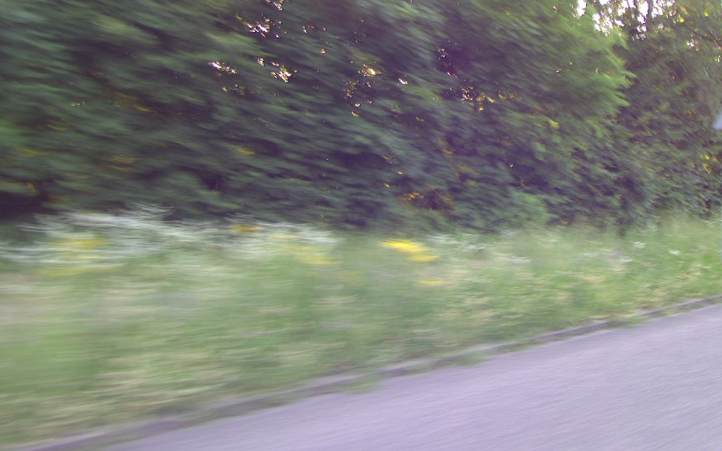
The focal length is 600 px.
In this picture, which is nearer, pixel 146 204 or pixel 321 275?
pixel 321 275

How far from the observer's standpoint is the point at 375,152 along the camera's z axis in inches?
449

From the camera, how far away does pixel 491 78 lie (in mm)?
14007

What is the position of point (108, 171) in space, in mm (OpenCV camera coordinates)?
(-3815, -804, 9702)

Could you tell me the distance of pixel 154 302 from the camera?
5.44 m

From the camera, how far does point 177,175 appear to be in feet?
31.9

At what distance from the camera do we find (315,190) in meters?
11.0

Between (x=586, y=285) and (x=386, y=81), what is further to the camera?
(x=386, y=81)

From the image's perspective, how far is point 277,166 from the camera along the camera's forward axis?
1061cm

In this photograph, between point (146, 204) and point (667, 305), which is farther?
point (146, 204)

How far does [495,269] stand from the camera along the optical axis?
6.64 meters

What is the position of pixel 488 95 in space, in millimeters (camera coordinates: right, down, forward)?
(2772, -2724, 12729)

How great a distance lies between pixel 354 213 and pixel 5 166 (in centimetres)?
564

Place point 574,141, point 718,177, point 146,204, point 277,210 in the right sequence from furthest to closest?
point 718,177, point 574,141, point 277,210, point 146,204

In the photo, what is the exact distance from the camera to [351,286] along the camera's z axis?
19.6ft

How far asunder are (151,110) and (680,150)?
1388 cm

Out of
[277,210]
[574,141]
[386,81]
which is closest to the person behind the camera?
[277,210]

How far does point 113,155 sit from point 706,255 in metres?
9.72

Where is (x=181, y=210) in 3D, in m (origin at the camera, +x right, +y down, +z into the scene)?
(-2.78, -0.24, 9.82)

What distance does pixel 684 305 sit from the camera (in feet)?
26.0

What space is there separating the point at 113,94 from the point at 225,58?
1968 mm

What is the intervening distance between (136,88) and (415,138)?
5.01 metres

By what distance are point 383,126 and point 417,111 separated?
53.2 inches
